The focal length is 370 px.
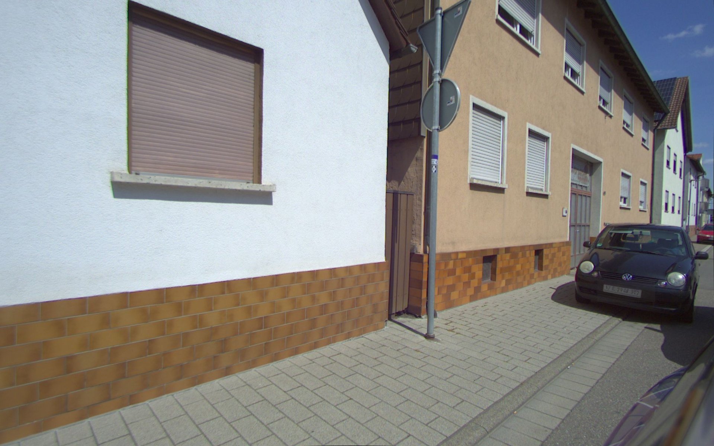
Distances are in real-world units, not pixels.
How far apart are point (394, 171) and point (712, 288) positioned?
27.2ft

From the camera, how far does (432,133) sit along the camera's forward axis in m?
5.22

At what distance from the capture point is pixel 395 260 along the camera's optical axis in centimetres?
505

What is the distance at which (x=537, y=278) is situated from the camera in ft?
26.8

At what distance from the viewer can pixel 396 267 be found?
5123mm

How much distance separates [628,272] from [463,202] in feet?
8.82

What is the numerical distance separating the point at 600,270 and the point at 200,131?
6326 mm

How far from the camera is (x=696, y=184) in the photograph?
1475 inches

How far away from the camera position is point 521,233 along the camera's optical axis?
303 inches

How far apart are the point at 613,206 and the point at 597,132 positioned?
3.23 metres

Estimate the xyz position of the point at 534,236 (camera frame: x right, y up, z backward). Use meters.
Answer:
(4.06, -0.37, -8.21)

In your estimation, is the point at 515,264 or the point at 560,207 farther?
the point at 560,207

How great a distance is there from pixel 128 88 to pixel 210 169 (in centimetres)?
81

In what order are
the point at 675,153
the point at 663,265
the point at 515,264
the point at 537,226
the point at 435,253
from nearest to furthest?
1. the point at 435,253
2. the point at 663,265
3. the point at 515,264
4. the point at 537,226
5. the point at 675,153

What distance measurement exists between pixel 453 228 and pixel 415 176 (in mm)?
1106

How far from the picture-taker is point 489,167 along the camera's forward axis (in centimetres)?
671

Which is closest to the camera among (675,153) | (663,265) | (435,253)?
(435,253)

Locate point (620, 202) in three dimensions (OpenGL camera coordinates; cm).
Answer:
(1011, 59, -1390)

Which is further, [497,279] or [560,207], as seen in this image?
[560,207]

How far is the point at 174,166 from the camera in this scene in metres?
2.96

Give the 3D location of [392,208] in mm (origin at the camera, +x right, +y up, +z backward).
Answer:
(545, 130, -4990)

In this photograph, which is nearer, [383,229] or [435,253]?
[383,229]

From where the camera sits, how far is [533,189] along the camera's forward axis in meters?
7.96
